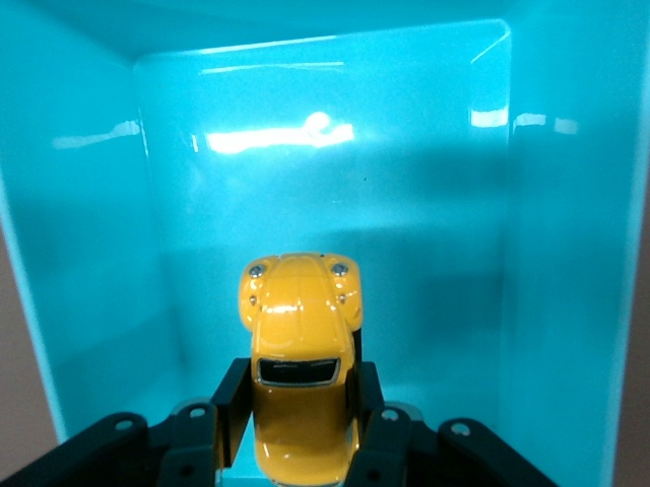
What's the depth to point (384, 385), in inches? 10.6 in
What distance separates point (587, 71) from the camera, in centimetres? 15.6 cm
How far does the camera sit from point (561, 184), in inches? 7.1 in
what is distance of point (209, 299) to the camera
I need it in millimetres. 266 mm
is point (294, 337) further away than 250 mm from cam no
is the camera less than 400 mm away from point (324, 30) yes
